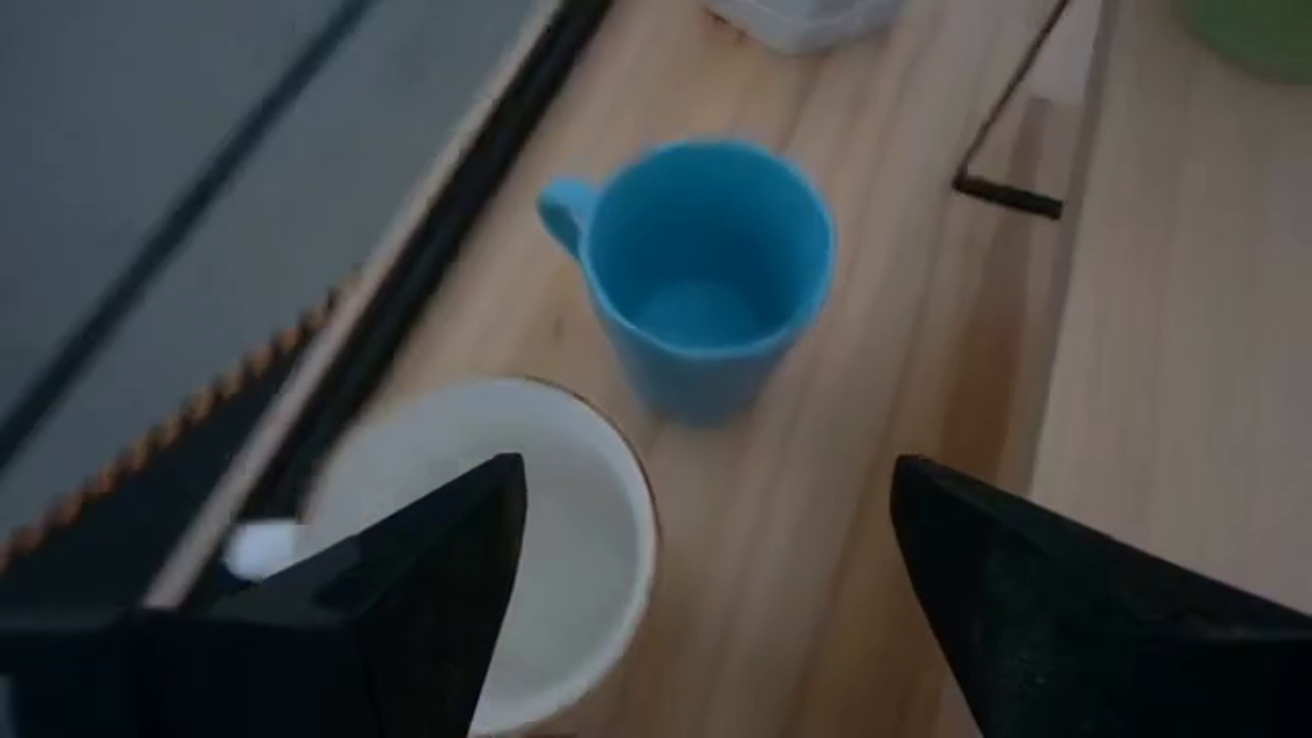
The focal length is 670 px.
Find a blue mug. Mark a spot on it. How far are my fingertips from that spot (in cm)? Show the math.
Where the fingertips would meet: pixel (722, 491), depth ≈ 11.0 cm
Blue mug: pixel (700, 238), depth ≈ 28.0 cm
Forward = object depth − fingertip depth = 28.0 − 11.0 = 17.0 cm
Right of the fingertips ≈ 0.6 cm
Down from the fingertips ≈ -7.7 cm
Total distance = √(forward² + right² + down²) = √(17.0² + 0.6² + (-7.7)²) = 18.7 cm
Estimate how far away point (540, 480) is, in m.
0.18
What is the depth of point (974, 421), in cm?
29.6
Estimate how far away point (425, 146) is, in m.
1.42
